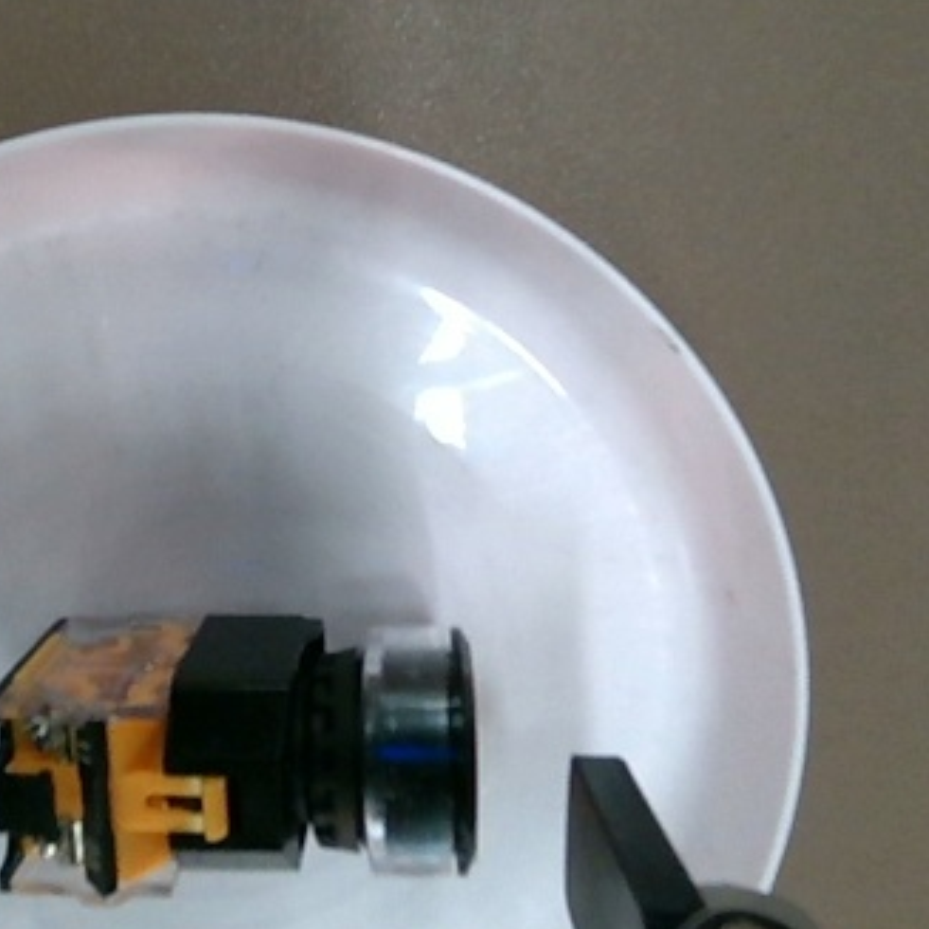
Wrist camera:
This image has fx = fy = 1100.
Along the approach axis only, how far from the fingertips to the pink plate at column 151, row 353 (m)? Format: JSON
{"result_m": 0.013}
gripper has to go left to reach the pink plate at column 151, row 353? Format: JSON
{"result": true}
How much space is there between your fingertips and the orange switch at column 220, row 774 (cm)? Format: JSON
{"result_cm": 1.9}
